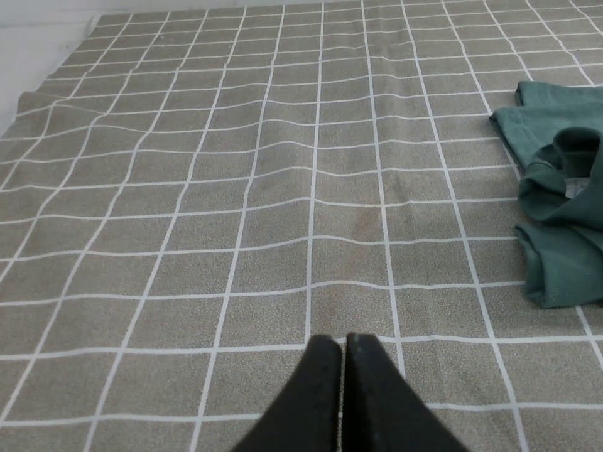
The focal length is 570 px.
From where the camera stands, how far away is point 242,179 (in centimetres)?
41.5

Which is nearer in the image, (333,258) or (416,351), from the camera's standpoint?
(416,351)

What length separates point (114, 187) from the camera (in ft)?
1.386

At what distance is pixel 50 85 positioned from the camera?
577 mm

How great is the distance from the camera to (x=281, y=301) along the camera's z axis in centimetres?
31.6

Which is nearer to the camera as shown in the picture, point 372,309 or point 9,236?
point 372,309

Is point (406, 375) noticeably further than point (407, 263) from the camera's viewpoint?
No

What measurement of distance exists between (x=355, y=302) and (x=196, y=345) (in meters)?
0.086

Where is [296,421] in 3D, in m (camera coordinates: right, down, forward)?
(-0.001, 0.028, 0.081)

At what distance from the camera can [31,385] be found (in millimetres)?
289

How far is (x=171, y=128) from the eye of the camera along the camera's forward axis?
48.7cm

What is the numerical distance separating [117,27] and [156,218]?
405 mm

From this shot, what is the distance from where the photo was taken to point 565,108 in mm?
434

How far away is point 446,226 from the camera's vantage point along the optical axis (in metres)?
0.351

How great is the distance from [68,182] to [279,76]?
22.3cm

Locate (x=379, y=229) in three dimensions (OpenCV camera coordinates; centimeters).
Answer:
(4.9, 0.2, 35.6)

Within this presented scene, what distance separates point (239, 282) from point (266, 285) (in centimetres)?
1.6

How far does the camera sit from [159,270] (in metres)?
0.346

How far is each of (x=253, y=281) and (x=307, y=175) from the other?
108 mm

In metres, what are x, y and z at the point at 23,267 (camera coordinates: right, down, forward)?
(-0.172, 0.026, 0.362)

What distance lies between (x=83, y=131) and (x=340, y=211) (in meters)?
0.248

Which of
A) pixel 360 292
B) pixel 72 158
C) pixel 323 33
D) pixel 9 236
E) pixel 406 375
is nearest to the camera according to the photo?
pixel 406 375

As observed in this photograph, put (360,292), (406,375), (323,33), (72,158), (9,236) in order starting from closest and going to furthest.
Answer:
(406,375) → (360,292) → (9,236) → (72,158) → (323,33)
